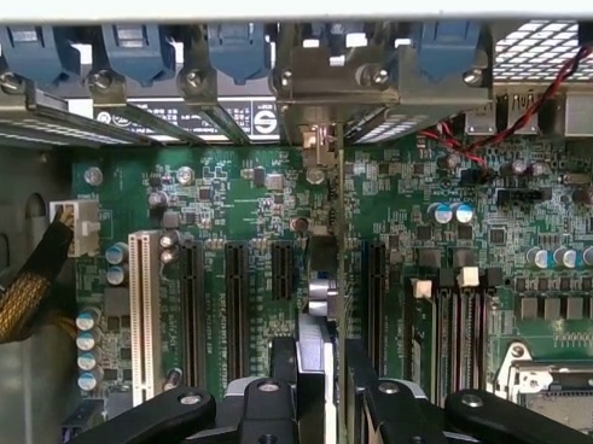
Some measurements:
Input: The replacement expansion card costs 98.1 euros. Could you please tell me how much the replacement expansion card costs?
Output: The replacement expansion card costs 98.1 euros.
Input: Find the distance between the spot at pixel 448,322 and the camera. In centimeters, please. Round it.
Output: 22 cm.
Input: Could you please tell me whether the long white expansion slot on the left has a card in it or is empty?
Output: It is empty.
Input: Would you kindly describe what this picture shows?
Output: The picture looks into an open computer case, where black gripper fingers are holding a card upright above a green circuit board with several slots, capacitors and cables around it.
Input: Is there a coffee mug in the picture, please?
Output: No, there is no coffee mug in the picture.
